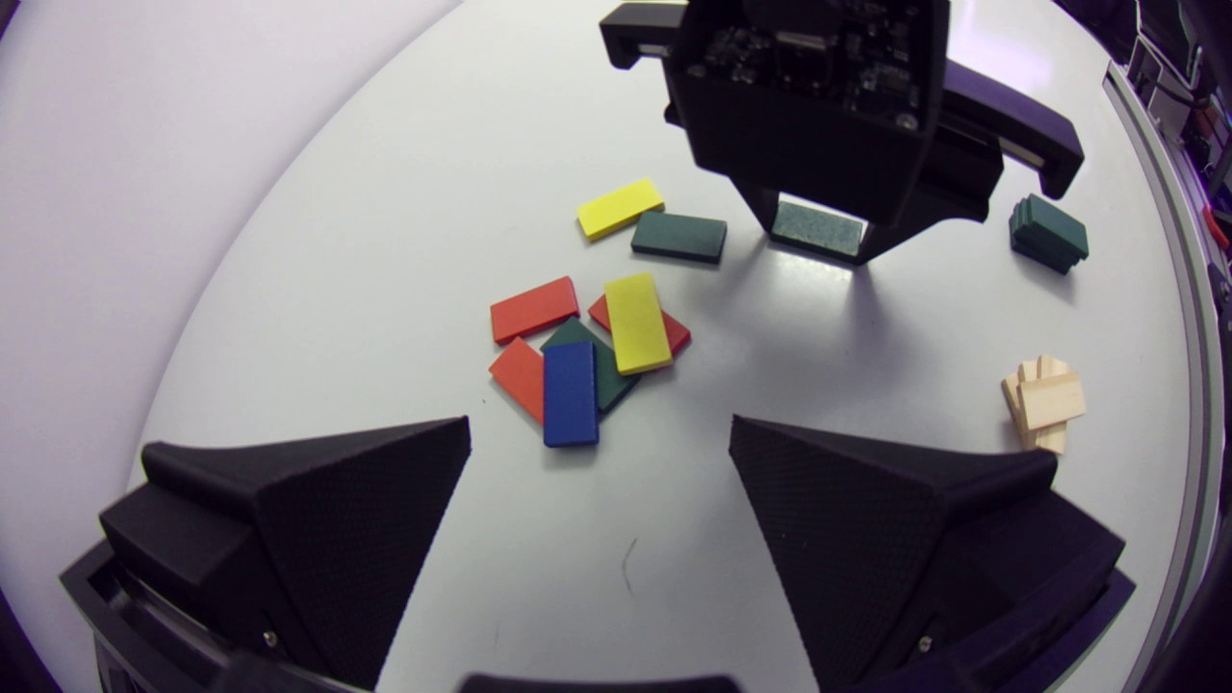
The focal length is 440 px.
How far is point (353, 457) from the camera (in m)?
0.061
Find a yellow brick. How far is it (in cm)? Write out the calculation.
Pixel: (613, 210)
Opposite edges: (581, 225), (656, 191)
Size in pixels = √((656 − 581)² + (225 − 191)²) = 82 px
Actual size ≈ 4.2 cm
Depth = focal length × actual size ÷ size in pixels = 440 × 4.2 ÷ 82 = 22.5 cm
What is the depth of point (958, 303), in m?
0.144
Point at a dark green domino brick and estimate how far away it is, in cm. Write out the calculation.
Pixel: (678, 237)
Opposite edges: (636, 229), (722, 243)
Size in pixels = √((722 − 636)² + (243 − 229)²) = 87 px
Actual size ≈ 4.1 cm
Depth = focal length × actual size ÷ size in pixels = 440 × 4.1 ÷ 87 = 20.7 cm
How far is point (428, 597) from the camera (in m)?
0.151
